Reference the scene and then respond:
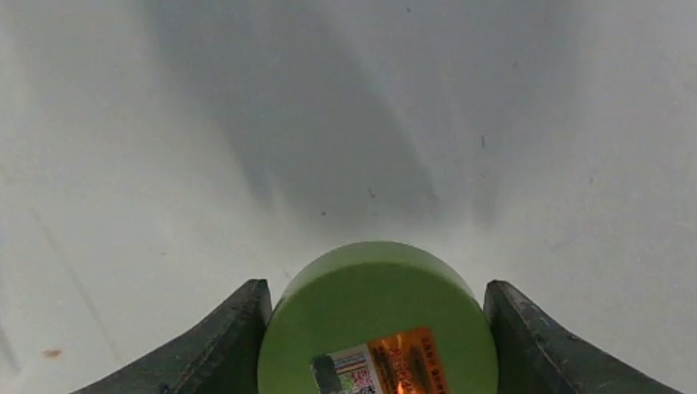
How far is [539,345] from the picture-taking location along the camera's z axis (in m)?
0.101

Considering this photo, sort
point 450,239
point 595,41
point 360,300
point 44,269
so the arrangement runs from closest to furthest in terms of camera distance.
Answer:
point 360,300, point 595,41, point 450,239, point 44,269

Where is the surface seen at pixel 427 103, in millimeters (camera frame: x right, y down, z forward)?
(19, -22, 150)

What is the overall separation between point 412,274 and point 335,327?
0.060 feet

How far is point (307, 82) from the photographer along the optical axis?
0.154 m

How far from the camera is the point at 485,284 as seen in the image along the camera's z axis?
16.2cm

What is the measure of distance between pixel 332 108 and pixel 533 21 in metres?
0.051

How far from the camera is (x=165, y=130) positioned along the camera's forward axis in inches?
6.42

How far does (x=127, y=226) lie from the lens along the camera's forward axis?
0.173 meters

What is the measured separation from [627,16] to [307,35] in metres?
0.073

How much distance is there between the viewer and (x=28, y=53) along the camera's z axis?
0.533 feet

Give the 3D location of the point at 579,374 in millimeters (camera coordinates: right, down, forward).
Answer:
(34, 26, 88)

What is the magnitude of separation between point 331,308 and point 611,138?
0.260ft

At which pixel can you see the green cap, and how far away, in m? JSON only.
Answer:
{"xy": [376, 383], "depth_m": 0.121}

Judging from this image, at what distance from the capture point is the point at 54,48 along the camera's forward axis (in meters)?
0.161

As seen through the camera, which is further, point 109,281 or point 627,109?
point 109,281

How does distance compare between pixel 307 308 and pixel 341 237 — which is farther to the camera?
pixel 341 237

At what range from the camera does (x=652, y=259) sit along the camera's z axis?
15.3cm
